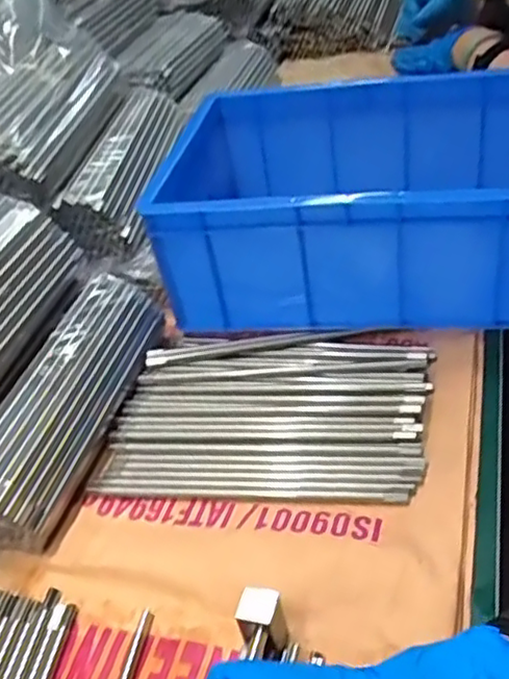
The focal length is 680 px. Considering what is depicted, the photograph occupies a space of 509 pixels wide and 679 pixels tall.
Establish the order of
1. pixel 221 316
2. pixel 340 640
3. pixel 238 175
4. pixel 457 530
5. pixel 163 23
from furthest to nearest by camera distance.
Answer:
pixel 163 23 → pixel 238 175 → pixel 221 316 → pixel 457 530 → pixel 340 640

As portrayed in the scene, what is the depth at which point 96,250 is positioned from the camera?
0.644m

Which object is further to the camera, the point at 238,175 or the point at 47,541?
the point at 238,175

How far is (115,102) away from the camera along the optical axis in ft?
2.498

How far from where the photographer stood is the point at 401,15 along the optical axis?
3.664ft

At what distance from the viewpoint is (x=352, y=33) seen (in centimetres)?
117.8

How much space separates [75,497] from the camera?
501 mm

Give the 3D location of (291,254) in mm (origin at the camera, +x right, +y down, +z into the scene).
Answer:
(30, -68, 551)

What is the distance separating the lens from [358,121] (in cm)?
72.2

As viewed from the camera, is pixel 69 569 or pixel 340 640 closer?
pixel 340 640

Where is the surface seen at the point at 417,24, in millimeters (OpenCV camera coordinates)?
(264, -505, 1123)

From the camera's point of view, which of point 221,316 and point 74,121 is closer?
point 221,316

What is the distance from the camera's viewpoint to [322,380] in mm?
542

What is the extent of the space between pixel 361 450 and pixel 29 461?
0.234m

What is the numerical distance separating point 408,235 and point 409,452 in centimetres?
16.8

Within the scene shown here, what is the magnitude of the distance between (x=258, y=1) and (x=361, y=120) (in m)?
0.539

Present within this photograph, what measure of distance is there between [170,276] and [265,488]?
210mm

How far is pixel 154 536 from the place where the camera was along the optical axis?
0.464 meters

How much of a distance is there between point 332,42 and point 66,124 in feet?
2.243

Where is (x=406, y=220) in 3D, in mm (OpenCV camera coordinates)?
(115, -89, 515)

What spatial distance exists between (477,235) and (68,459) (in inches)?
13.68

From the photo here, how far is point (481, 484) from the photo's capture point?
0.450 metres

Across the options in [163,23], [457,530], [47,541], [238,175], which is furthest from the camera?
[163,23]
